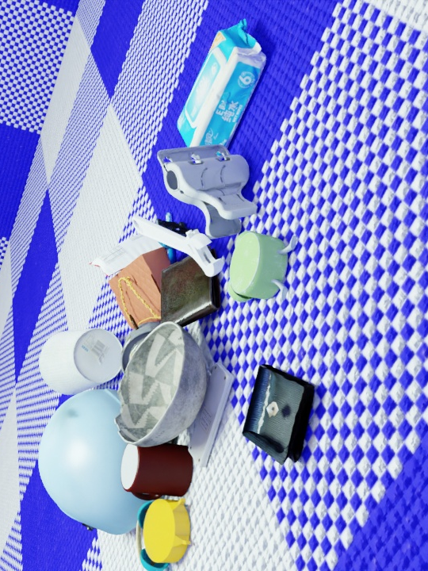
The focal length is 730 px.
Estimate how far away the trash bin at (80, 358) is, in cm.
144.5
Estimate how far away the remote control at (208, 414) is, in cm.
99.1
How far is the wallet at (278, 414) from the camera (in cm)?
81.7
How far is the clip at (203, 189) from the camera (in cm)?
101.9
